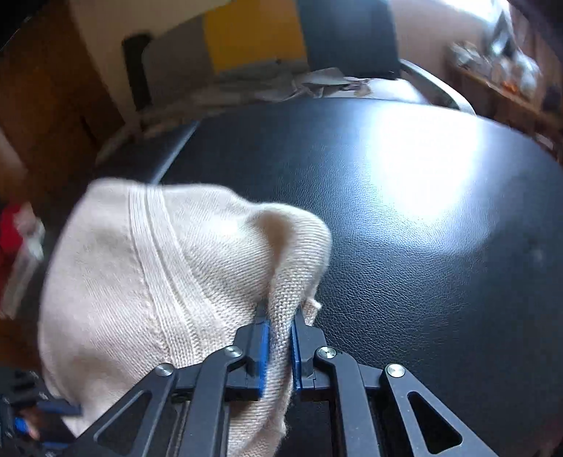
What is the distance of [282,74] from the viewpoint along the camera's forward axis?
66.4cm

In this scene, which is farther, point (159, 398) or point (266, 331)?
point (266, 331)

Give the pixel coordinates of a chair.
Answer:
(347, 34)

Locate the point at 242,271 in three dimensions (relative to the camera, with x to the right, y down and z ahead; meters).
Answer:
(-0.024, 0.026, 0.133)

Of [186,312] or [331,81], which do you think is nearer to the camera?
[186,312]

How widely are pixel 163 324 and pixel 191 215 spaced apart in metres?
0.09

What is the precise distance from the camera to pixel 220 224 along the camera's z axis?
6.38 inches

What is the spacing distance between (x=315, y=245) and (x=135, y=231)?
0.14m

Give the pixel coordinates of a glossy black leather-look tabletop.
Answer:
(424,219)

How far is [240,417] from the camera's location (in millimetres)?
71

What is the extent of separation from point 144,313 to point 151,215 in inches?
3.27

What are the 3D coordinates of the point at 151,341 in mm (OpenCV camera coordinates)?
(-77, 65, 104)

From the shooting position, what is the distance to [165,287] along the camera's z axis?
0.13 metres

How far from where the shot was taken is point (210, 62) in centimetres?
76.9

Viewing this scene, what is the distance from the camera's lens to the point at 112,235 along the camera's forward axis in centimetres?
15.1

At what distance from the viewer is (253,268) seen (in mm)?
133

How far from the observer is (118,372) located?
9.2 cm

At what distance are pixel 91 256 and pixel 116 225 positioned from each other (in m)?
0.04

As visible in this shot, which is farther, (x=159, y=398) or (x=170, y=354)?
(x=170, y=354)

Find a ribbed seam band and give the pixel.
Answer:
(158,256)
